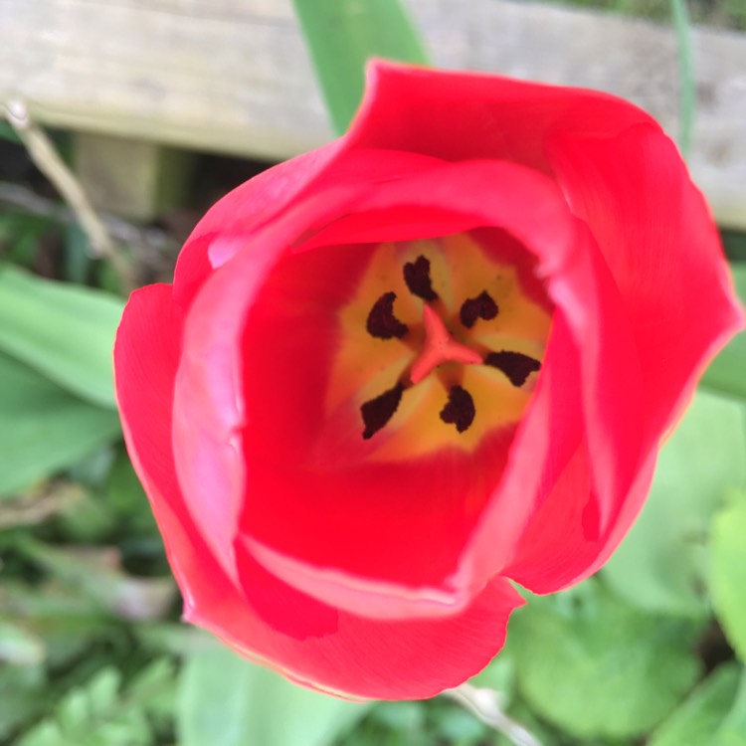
Q1. From this photo, how wide is the green leaf at x=601, y=661? Answer in metres.
A1. approximately 0.03 metres

Q2. need distance the outer red petal at x=270, y=599 to the green leaf at x=601, y=661
Answer in metres.
A2. approximately 0.12 metres

Q3. Which has the larger depth value, the green leaf at x=601, y=661 or the outer red petal at x=270, y=599?
A3. the green leaf

